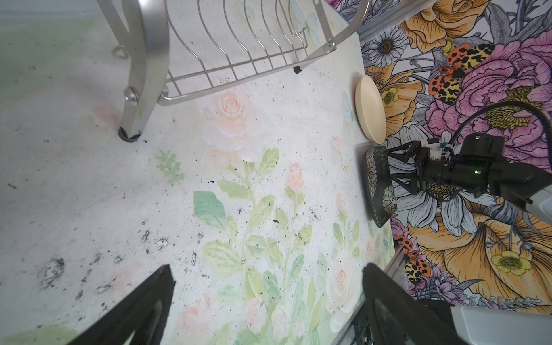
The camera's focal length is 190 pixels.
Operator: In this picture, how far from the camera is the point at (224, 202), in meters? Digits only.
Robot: 0.234
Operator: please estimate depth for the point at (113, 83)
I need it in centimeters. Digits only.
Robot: 17.5
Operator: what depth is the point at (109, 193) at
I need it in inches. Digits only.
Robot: 6.4
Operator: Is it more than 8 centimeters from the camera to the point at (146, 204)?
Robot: yes
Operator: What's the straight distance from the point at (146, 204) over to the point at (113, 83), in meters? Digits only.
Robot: 0.106
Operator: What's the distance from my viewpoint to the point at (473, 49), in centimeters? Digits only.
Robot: 53.6
